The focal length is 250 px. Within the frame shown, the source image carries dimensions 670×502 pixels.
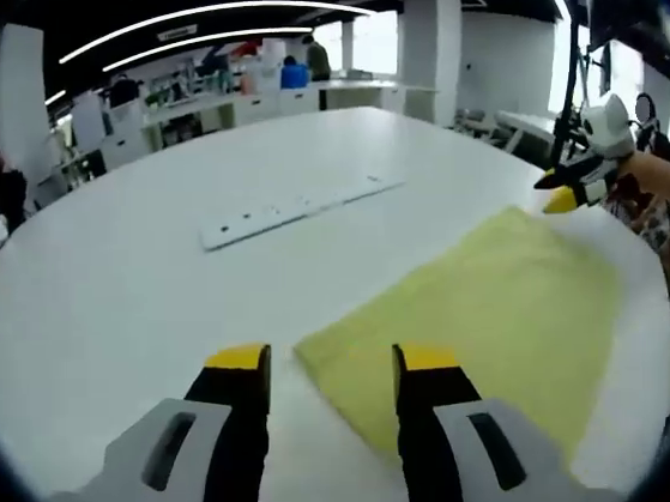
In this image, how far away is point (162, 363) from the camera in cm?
15.6

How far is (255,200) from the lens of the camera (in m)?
0.338

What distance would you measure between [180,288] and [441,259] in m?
0.264

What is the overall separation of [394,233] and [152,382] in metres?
0.281

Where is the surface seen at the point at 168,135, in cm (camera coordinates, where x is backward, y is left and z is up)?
(-323.9, 276.8, 188.1)

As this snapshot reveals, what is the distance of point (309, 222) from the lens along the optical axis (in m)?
0.298

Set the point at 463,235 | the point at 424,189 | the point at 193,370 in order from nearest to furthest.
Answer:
the point at 193,370
the point at 463,235
the point at 424,189

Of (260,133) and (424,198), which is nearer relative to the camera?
(424,198)

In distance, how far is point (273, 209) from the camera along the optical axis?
1.050 ft

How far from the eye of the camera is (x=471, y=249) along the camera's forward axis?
0.251m

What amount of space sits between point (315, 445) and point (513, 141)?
2.260 meters

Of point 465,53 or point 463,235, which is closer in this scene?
point 463,235

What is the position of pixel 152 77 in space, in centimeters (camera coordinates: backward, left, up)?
(-332.0, 381.3, 358.4)

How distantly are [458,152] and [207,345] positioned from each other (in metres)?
0.588

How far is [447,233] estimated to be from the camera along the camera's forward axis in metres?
0.279

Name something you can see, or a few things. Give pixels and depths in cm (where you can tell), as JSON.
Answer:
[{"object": "white table", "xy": [115, 306]}, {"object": "long white strip", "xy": [296, 211], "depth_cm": 31.3}, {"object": "pale yellow garment", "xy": [489, 315], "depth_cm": 18.9}]

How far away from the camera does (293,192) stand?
0.355 metres

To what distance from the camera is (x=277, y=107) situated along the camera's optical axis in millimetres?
1903
